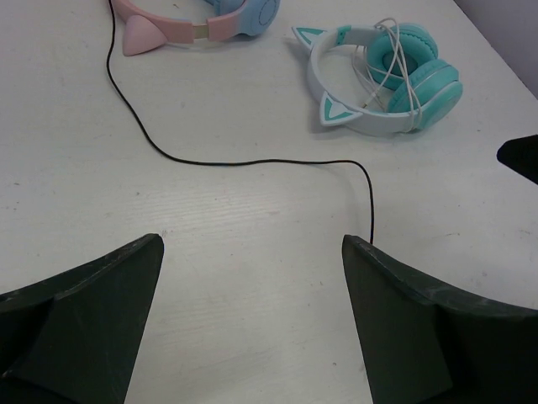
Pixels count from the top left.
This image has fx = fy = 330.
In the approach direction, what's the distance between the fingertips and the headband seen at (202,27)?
0.317 meters in the pointing direction.

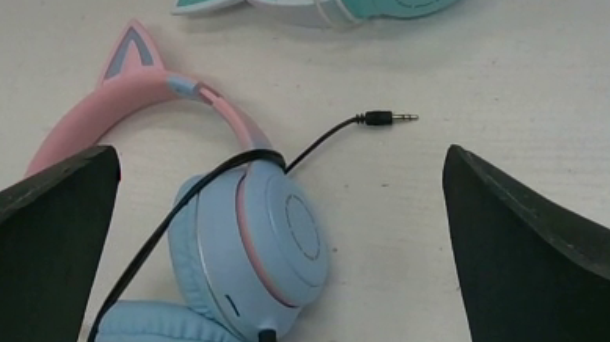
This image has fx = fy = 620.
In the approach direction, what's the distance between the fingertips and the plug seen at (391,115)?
0.129 meters in the pointing direction.

